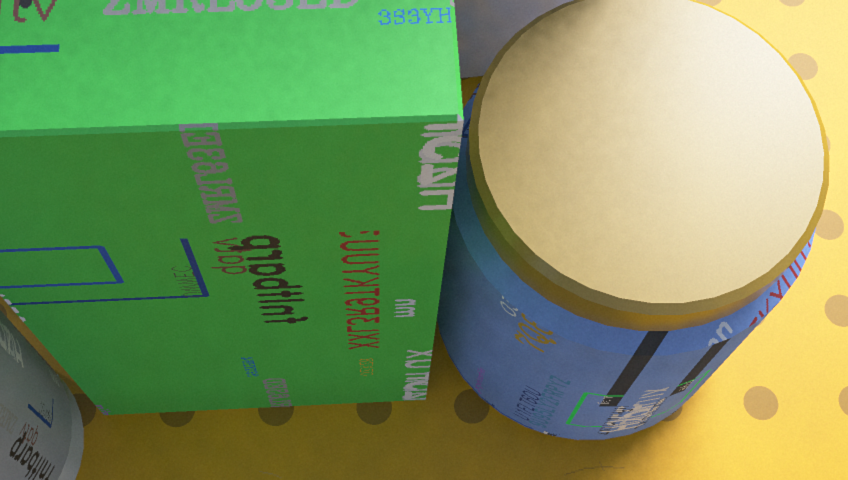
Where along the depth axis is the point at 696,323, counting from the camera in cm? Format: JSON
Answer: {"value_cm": 26.5}
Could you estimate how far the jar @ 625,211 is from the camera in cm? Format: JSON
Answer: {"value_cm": 26.3}
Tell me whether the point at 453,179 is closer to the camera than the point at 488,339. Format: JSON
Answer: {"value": true}
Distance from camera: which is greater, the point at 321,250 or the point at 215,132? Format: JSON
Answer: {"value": "point at 321,250"}
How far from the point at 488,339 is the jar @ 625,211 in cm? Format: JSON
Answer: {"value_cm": 6.1}
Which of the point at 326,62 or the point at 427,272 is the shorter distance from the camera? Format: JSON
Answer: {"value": "point at 326,62"}
